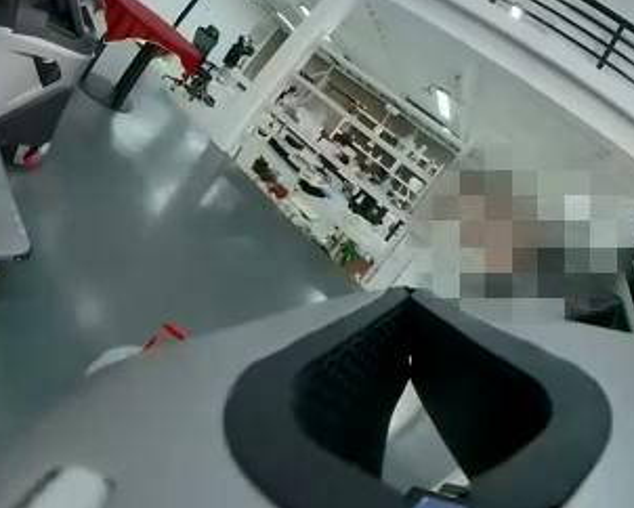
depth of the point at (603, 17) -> roughly 1.66 metres
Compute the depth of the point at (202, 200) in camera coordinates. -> roughly 2.37 metres
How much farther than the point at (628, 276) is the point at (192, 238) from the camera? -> roughly 1.83 metres
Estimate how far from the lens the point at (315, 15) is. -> roughly 2.72 metres
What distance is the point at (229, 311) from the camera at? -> roughly 1.71 metres
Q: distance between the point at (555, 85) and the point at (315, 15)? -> roughly 2.53 metres
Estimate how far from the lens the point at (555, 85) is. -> roughly 1.91 metres
